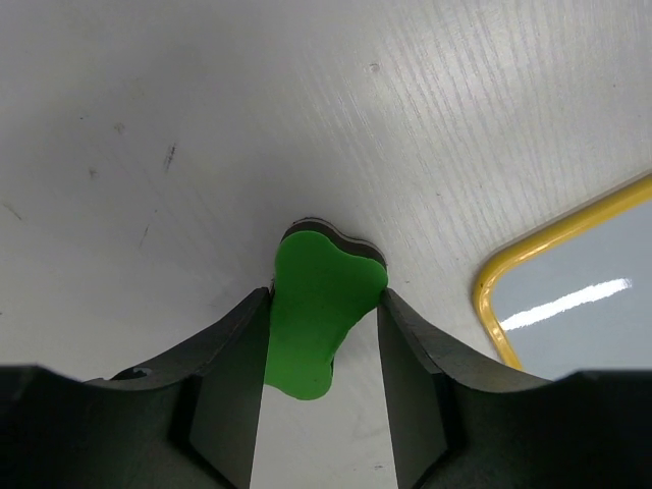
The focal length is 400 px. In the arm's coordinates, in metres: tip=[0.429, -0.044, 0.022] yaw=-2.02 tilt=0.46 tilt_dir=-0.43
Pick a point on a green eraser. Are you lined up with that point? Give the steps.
Green eraser: at (331, 274)
Where the gripper would land: (323, 296)
Offset right in the image ≈ 0.003 m
Offset up in the image ≈ 0.012 m
Image right, in the arm's axes = (cos(yaw), sin(yaw)) = (cos(-2.02), sin(-2.02)) = (-0.434, -0.901)
Image up, in the arm's axes = (-sin(yaw), cos(yaw)) = (0.901, -0.434)
Move = offset right × image right + offset up × image up = 0.003 × (-0.434, -0.901) + 0.012 × (0.901, -0.434) = (0.010, -0.008) m
Target = tip + move = (0.429, -0.044) + (0.010, -0.008) = (0.439, -0.052) m
Distance to move = √(0.010² + (-0.008)²) = 0.013 m
Lined up (within 0.02 m)? 0.013 < 0.02, so yes
